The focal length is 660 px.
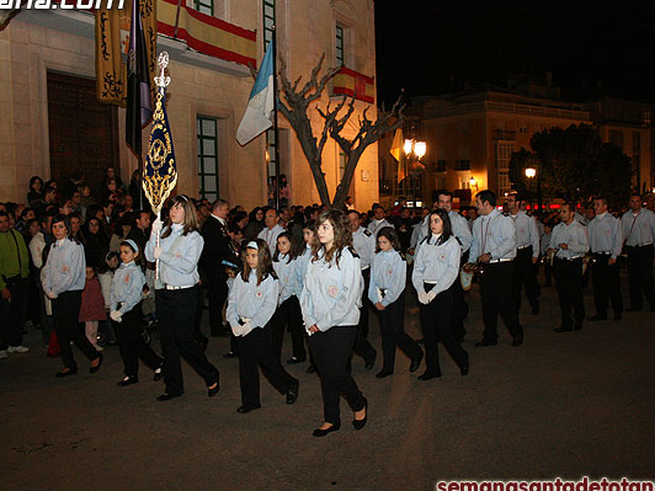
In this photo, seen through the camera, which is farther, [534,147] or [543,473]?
[534,147]

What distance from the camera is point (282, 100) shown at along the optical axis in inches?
847

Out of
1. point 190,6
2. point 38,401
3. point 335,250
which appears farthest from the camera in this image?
point 190,6

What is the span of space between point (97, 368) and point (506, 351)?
202 inches

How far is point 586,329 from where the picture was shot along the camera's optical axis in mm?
10110

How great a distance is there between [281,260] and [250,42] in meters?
13.8

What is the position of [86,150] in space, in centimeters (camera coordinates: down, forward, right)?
(-221, 1555, -560)

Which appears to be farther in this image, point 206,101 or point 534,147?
point 534,147

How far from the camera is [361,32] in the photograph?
27810mm

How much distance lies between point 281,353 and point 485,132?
168 feet

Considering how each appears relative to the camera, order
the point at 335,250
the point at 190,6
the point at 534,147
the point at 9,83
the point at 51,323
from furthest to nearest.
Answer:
the point at 534,147, the point at 190,6, the point at 9,83, the point at 51,323, the point at 335,250

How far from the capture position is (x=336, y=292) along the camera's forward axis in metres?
5.49

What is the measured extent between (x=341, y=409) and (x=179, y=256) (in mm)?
2189

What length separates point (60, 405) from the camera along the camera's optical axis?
6.61 m

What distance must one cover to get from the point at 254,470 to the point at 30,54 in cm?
1175

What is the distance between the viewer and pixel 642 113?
74675 millimetres

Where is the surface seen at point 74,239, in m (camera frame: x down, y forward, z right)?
(-0.08, 8.13, -3.08)

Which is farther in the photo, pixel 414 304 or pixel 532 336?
pixel 414 304

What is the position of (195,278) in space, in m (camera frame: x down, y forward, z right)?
(0.34, 6.81, -1.35)

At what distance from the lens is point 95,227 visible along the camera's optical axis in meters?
9.90

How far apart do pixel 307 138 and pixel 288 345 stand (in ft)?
36.3

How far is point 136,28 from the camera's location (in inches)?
505

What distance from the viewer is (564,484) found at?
4.50 meters
